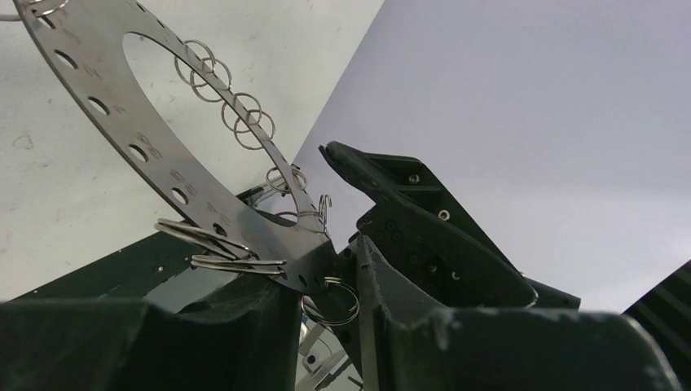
Depth of point 437,191 from the viewer?

about 20.1 cm

which one is more distant point 464,127 or point 52,103

point 464,127

Now find how far point 518,141 is from point 406,50.

about 33.0 cm

Guess how far point 630,148 is from the lens.

about 75.6 cm

Is point 406,50 located more distant from the camera compared to point 243,42?

yes

Please report the distance between the lens and point 518,141.

about 80.1 cm

